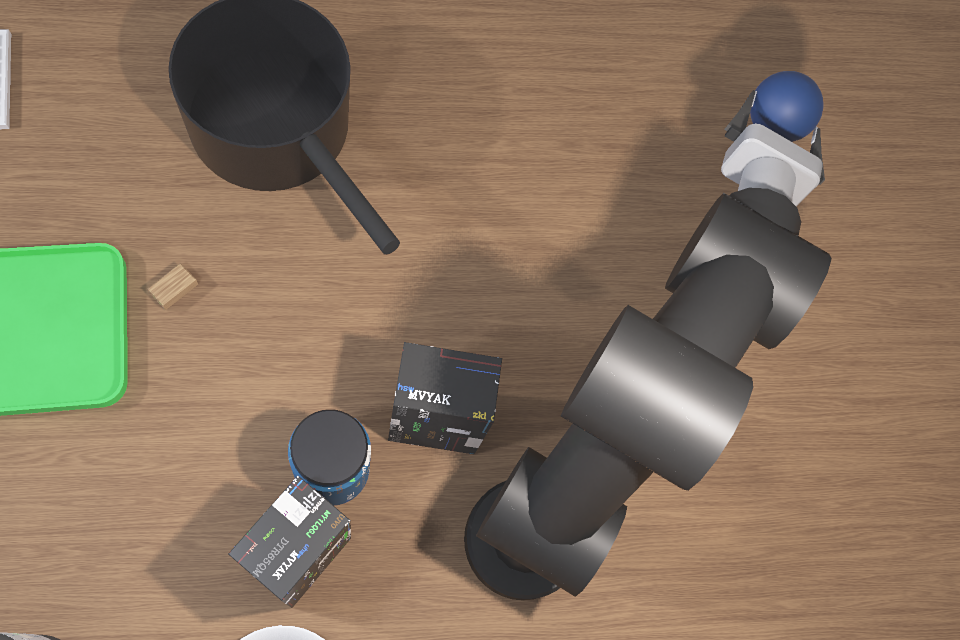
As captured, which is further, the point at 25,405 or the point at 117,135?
the point at 117,135

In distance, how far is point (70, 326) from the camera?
3.667 feet

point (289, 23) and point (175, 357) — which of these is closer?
point (175, 357)

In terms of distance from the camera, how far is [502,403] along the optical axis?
115.2 centimetres

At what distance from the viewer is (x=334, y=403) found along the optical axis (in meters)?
1.129

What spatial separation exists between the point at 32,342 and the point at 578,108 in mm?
711

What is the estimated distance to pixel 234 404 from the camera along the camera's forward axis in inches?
43.90

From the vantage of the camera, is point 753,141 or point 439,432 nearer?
point 753,141

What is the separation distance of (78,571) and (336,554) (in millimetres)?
266

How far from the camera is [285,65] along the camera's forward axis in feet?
4.104

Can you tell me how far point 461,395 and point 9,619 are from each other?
518 mm

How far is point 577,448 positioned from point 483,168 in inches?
21.36

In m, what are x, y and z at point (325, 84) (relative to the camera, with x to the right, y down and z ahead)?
(-0.193, -0.294, 1.249)

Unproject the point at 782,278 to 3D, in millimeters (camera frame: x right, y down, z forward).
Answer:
(252, -35, 833)

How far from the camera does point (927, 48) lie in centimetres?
138.2

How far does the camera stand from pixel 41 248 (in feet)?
3.694

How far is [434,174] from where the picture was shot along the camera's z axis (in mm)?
1233
